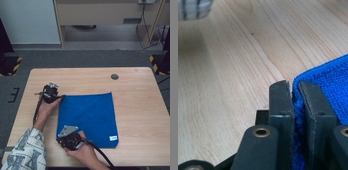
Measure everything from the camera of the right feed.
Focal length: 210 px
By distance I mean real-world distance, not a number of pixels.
[INFO] point column 224, row 26 distance from point column 273, row 32: 4.3 centimeters
[INFO] depth at point column 205, row 56: 16.7 centimeters
[INFO] viewer distance to point column 273, row 32: 17.1 centimeters
[INFO] depth at point column 332, row 36: 16.0 centimeters
[INFO] point-to-point distance point column 332, row 36–point column 342, row 2: 4.3 centimeters
[INFO] point column 197, row 154 distance from viewpoint: 12.6 centimeters
[INFO] point column 339, row 8 / point column 197, row 154 distance: 15.6 centimeters
[INFO] range to point column 342, row 2: 17.9 centimeters
